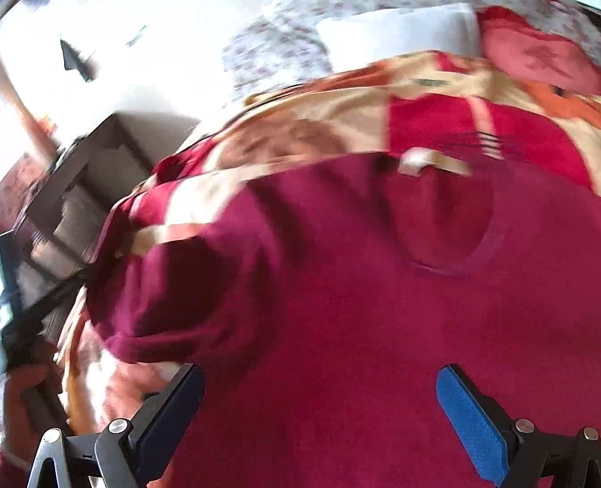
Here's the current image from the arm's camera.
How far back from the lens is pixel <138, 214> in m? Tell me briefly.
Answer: It's about 0.393 m away.
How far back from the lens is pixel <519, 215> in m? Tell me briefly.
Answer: It's about 0.139 m away.
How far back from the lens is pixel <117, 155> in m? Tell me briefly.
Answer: It's about 1.532 m away.
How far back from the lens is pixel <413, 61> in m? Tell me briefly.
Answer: It's about 0.372 m away.
